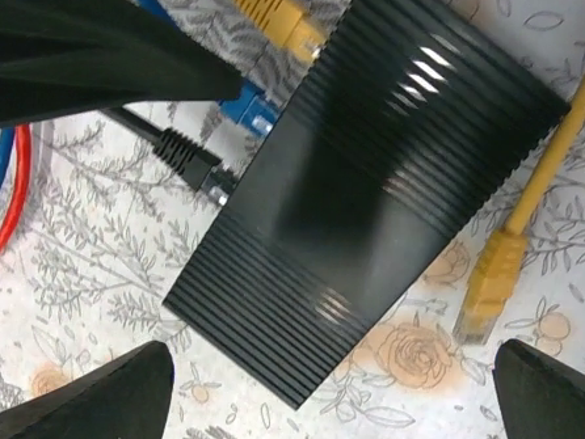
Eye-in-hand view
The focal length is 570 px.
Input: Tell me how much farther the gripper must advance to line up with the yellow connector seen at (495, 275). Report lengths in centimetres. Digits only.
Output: 4.0
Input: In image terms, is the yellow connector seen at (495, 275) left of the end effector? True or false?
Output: false
